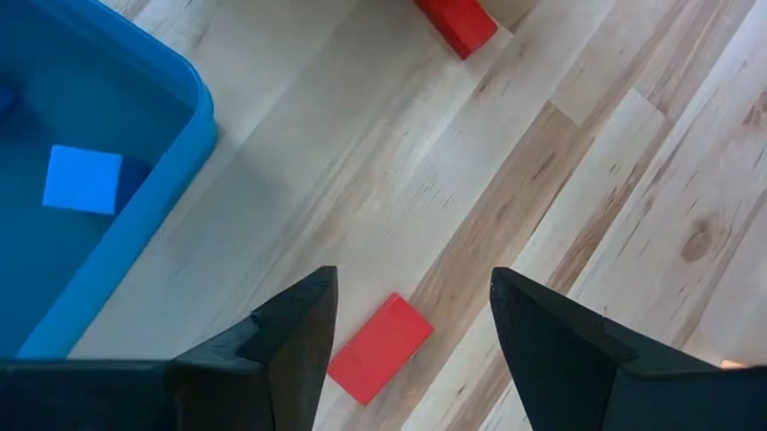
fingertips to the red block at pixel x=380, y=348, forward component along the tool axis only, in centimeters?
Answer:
8.7 centimetres.
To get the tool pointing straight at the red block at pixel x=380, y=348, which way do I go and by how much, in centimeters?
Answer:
1.4 centimetres to the left and 9.0 centimetres down.
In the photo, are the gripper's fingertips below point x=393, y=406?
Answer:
No.
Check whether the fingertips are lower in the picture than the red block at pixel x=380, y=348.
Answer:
No.
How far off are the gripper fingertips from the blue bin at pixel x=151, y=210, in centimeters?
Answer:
14.3 centimetres.
